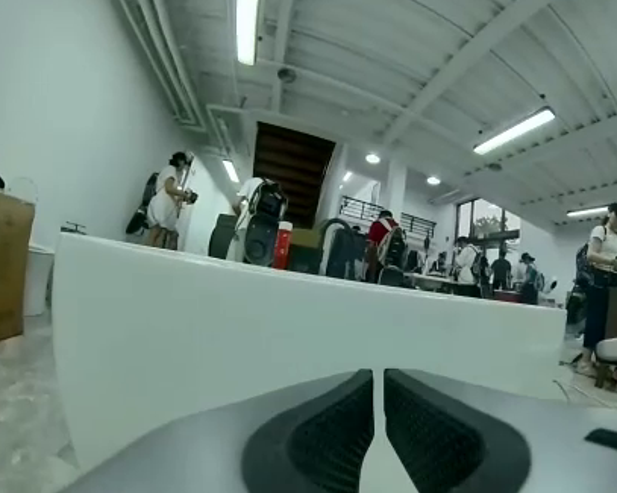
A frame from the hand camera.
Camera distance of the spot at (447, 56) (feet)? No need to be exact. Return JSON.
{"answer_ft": 5}
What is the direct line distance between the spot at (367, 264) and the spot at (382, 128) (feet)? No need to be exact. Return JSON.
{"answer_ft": 7}
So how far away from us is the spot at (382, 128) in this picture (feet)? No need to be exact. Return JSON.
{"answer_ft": 10}
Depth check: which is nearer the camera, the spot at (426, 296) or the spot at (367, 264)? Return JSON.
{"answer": "spot at (426, 296)"}
